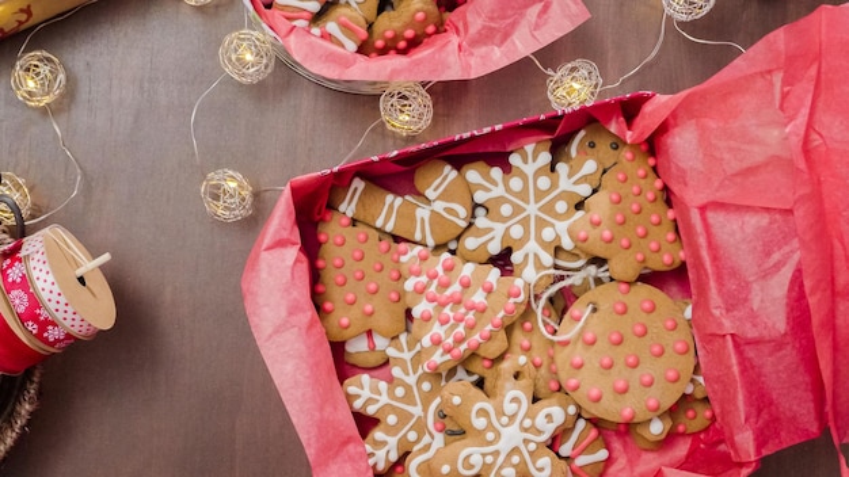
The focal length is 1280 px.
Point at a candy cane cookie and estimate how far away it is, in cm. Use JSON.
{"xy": [411, 209], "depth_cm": 67.4}
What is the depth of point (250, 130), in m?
0.704
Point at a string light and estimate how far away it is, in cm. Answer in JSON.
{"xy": [38, 79], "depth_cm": 68.7}
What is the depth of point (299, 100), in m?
0.706
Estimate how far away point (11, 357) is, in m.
0.633
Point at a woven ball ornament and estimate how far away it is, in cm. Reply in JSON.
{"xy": [574, 84], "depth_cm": 69.4}
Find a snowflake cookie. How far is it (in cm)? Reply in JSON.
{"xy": [525, 209], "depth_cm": 67.2}
